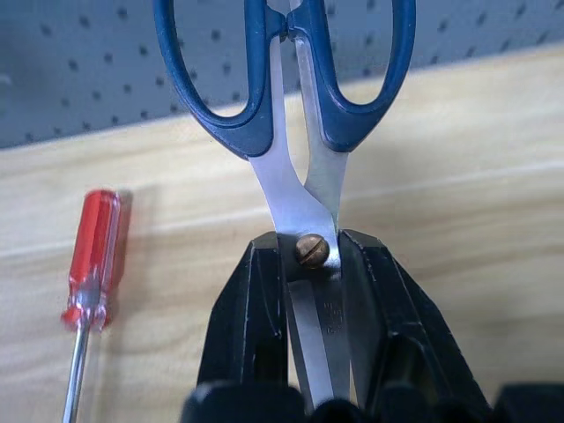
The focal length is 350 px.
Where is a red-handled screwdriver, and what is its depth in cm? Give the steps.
Location: (97, 268)
Endpoints: (68, 303), (110, 311)
Span in pixels = √((110 − 68)² + (311 − 303)²) = 43 px
Actual span ≈ 2.3 cm
Distance = focal length × actual span / span in pixels = 350 × 2.3 / 43 = 18.7 cm
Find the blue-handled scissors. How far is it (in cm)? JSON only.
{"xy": [304, 211], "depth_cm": 9.8}
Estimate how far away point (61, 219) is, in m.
0.230
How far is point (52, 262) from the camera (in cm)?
21.4
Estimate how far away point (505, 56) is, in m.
0.235
